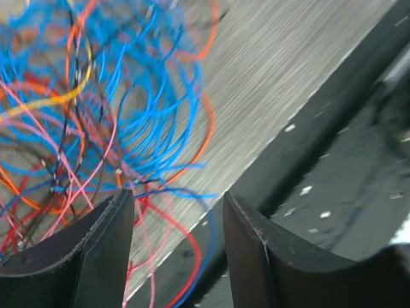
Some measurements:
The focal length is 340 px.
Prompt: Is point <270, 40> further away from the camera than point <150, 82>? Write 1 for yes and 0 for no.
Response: 1

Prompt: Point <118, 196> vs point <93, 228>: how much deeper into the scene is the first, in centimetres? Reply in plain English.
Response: That's about 3.6 centimeters.

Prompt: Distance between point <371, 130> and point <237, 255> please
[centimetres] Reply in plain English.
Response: approx 24.7 centimeters

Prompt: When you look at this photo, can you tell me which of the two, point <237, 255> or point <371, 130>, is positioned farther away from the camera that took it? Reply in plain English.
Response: Point <371, 130> is the farther one.

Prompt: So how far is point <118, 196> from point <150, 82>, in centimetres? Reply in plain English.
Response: They're about 12.6 centimeters apart.

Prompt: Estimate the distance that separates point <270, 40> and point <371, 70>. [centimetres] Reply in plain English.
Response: 12.5 centimeters

